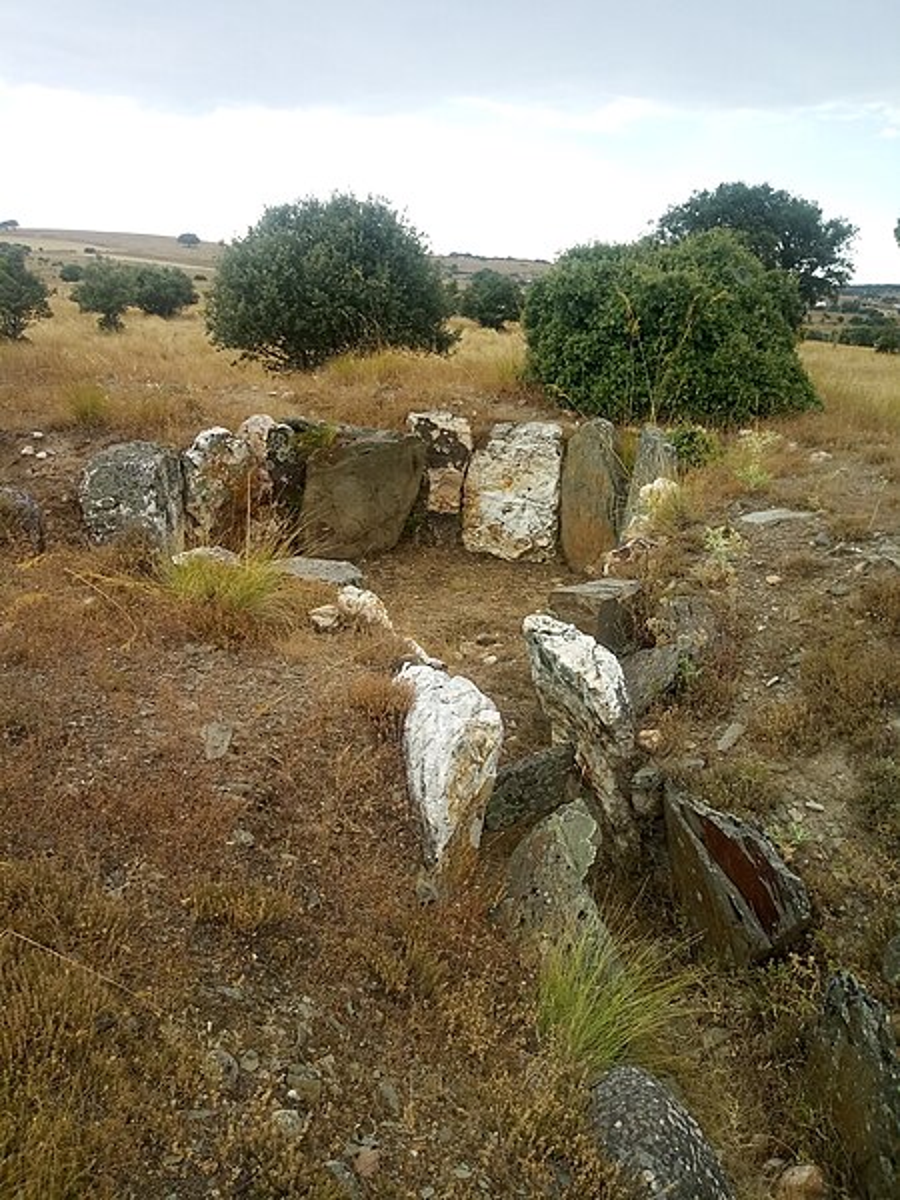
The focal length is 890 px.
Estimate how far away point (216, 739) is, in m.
4.199
